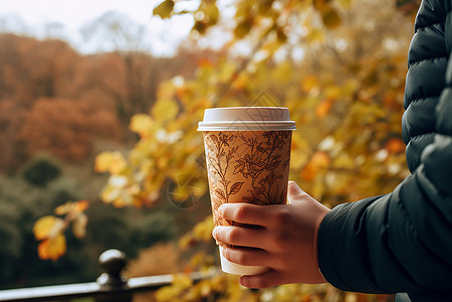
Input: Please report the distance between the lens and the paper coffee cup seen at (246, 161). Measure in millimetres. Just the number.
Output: 582
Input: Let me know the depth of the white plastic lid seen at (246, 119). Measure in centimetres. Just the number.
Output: 58.0
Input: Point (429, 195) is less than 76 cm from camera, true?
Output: Yes
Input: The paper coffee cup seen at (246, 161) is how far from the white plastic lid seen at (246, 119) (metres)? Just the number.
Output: 0.038
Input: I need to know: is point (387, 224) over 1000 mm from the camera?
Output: No
